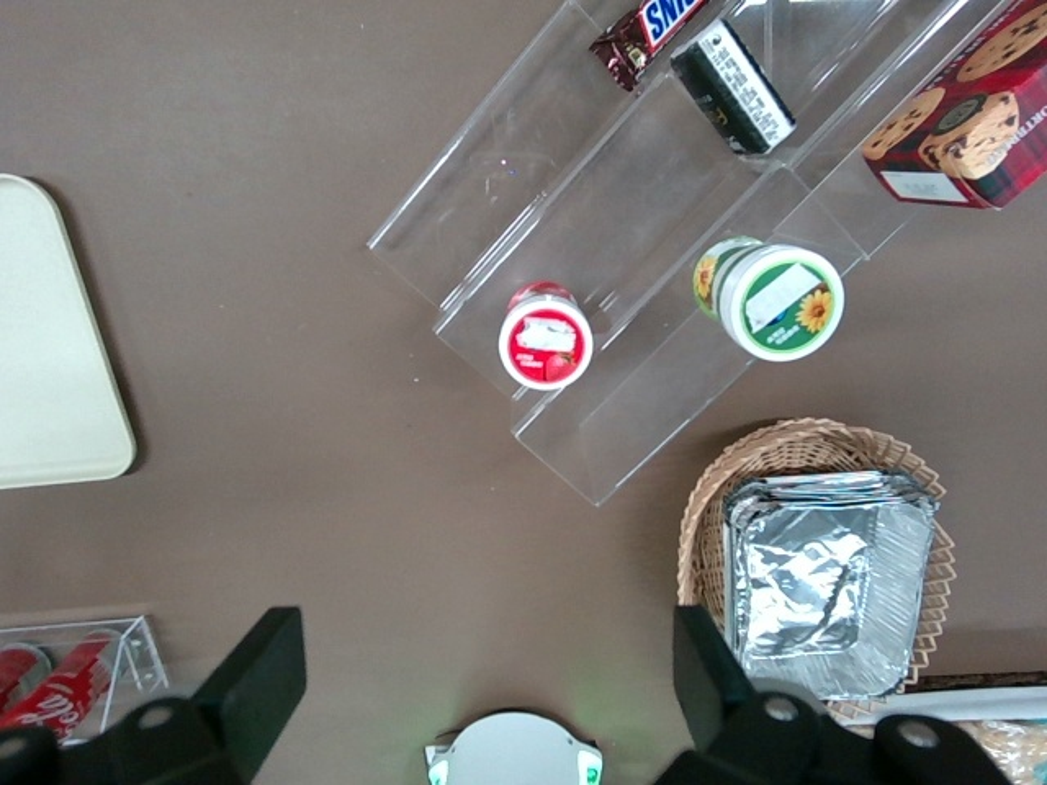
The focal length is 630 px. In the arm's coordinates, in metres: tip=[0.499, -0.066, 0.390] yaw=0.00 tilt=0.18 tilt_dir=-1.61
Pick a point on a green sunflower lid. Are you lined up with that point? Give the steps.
Green sunflower lid: at (769, 298)
Where the gripper would land: (517, 366)
Gap right in the image ≈ 0.122 m
Gap up in the image ≈ 0.048 m
Image right, in the arm's axes = (cos(yaw), sin(yaw)) = (cos(0.00), sin(0.00)) = (1.000, 0.000)
Image up, in the arm's axes = (-sin(yaw), cos(yaw)) = (0.000, 1.000)
Move = gap right * image right + gap up * image up = 0.122 * (1.000, 0.000) + 0.048 * (0.000, 1.000) = (0.122, 0.048) m
New position = tip + move = (0.499, -0.066) + (0.122, 0.048) = (0.621, -0.018) m
Distance to move = sqrt(0.122^2 + 0.048^2) = 0.131 m
Lined up (within 0.02 m)? 0.131 >= 0.02, so no
